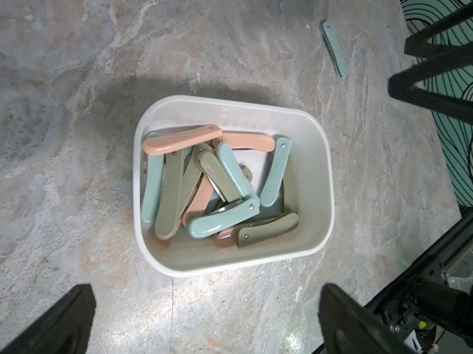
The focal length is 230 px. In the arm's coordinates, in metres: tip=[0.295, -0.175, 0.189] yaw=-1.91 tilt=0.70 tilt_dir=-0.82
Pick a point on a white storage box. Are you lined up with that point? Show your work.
White storage box: pixel (179, 113)
Spot straight below the gripper: (148, 236)
Error right in the image ≈ 0.028 m
Error up in the image ≈ 0.124 m
Image right, in the arm's axes = (cos(yaw), sin(yaw)) = (cos(-1.91), sin(-1.91)) = (-0.333, -0.943)
Image up, in the arm's axes = (-sin(yaw), cos(yaw)) = (0.943, -0.333)
Move = error right × image right + error up × image up = 0.028 × (-0.333, -0.943) + 0.124 × (0.943, -0.333) = (0.108, -0.068) m
Goal = tip + move = (0.295, -0.175) + (0.108, -0.068) = (0.403, -0.243) m
Length of the move = √(0.108² + (-0.068)²) = 0.128 m
Lined up (within 0.02 m)? 0.128 ≥ 0.02, so no
